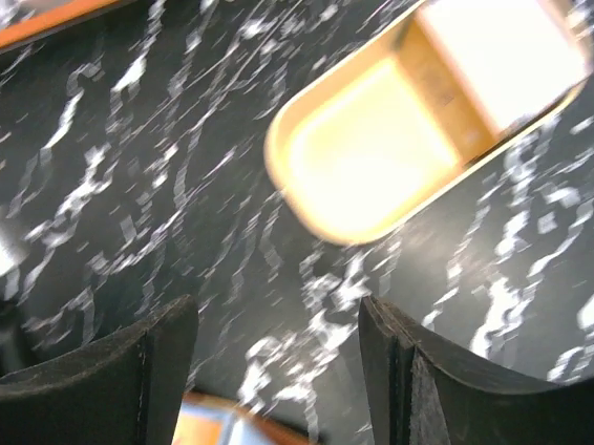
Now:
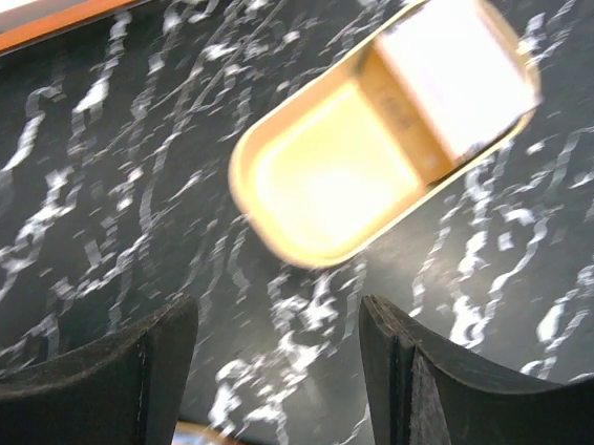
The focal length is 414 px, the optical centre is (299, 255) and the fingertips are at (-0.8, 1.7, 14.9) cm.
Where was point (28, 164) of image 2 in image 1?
[68, 141]
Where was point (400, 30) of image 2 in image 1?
[443, 2]
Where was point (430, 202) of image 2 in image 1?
[468, 180]
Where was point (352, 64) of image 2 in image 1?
[391, 37]
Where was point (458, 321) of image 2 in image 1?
[494, 305]
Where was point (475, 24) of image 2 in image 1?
out of view
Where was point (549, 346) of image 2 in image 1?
[590, 334]
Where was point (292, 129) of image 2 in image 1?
[328, 106]
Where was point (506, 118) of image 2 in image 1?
[555, 87]
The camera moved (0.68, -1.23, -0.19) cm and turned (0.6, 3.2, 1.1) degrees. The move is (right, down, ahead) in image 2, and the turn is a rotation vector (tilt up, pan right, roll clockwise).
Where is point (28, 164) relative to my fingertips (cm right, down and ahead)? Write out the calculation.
In image 1: (68, 141)
Lens distortion: small
With the camera's turn undone = (68, 141) rotated by (-0.6, -3.2, -1.1) degrees = (35, 147)
Disparity in y = 147 - 164 = -17 px
Pixels from centre = 147 - 255 = -108 px
Depth = (focal length * move down - pixels from centre * move ahead) / disparity = (414 * (-1.23) - (-108) * (-0.19)) / (-17) = (-509.22 - 20.52) / (-17) = -529.74 / (-17) = 31.2 cm
Right of the camera: about -20.7 cm
Down from the camera: about -7.0 cm
From the fingertips = (right, down, depth) - fingertips = (-20.7, -7.0, 31.2) - (-0.8, 1.7, 14.9) = (-19.9, -8.7, 16.3) cm
Would closing now pinch that exact spot? no
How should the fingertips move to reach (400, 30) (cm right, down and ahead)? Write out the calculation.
In image 1: (443, 2)
Lens distortion: small, but the shift is too small to rely on once the turn is undone
Depth: about 23.2 cm
Right of the camera = (x - centre x) * depth / focal length = (400 - 299) * 23.2 / 414 = 5.7 cm
Down from the camera = (y - centre y) * depth / focal length = (30 - 255) * 23.2 / 414 = -12.6 cm
From the fingertips = (right, down, depth) - fingertips = (5.7, -12.6, 23.2) - (-0.8, 1.7, 14.9) = (6.5, -14.3, 8.3) cm
Would closing now pinch that exact spot? no
